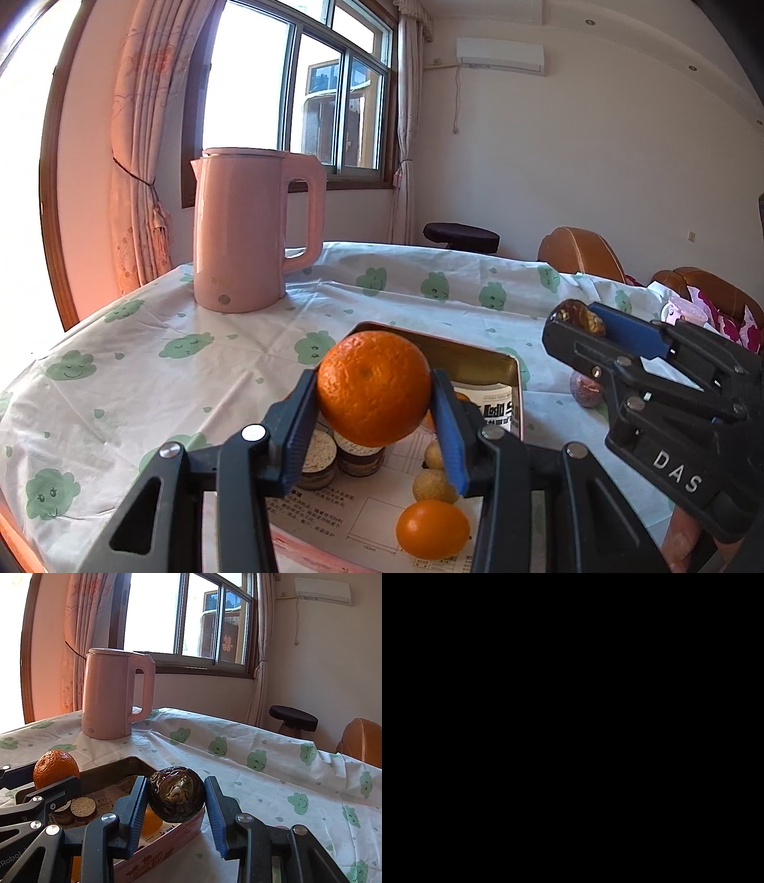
Q: Looking at this photo, what's the depth of the dark wrinkled fruit at x=176, y=794 (m)? Leave out the unit.
A: 0.104
Q: Along the viewing direction, how far away is pixel x=34, y=617 (m)? Leave out the unit.
A: 0.619
Q: I want to know how far pixel x=244, y=597 is from the camera. (Unit: m) Leave out the unit.
A: 1.825
Q: Which is nearer to us in this shot, pixel x=114, y=663 or pixel x=207, y=667?
A: pixel x=114, y=663
Q: What's the distance from my viewpoint to pixel x=320, y=658 (m)? Leave out the unit.
A: 1.861
Q: What depth does the camera see pixel x=212, y=758 at (m)? Leave out the unit.
A: 0.400
